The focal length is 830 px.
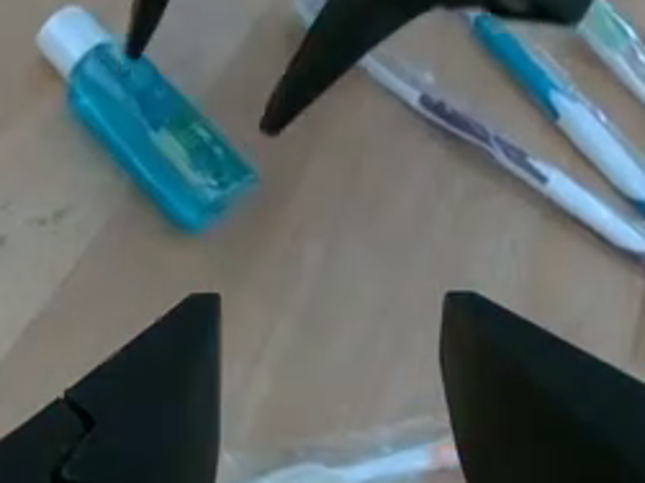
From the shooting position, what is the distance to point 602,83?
15.65 inches

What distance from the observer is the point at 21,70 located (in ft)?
0.93

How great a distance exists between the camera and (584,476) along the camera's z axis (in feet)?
0.24

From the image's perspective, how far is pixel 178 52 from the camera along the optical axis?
0.31 meters

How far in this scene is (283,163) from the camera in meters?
0.30

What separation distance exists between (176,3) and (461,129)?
0.13m

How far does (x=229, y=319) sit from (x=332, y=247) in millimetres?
49

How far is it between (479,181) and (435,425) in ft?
0.35

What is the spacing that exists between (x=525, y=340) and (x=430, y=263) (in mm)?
216

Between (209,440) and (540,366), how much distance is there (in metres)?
0.04

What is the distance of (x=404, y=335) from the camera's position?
0.941 feet

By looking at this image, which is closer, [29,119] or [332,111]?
[29,119]

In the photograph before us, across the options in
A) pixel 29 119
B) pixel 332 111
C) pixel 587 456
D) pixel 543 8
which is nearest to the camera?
pixel 587 456

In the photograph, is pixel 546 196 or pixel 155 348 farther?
pixel 546 196

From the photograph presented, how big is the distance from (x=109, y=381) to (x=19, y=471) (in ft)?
0.06

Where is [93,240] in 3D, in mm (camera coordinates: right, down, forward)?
(-73, -1, 262)

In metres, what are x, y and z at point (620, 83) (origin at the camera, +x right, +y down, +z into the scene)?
(0.141, -0.076, 0.403)

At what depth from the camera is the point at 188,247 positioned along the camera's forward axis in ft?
0.90

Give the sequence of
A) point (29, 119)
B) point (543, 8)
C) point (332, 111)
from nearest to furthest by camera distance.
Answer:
point (543, 8) < point (29, 119) < point (332, 111)

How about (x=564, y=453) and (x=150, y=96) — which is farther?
(x=150, y=96)

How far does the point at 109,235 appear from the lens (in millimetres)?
265

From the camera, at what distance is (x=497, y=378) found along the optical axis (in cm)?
8.9

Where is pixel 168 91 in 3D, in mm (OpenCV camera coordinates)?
(-53, -51, 279)
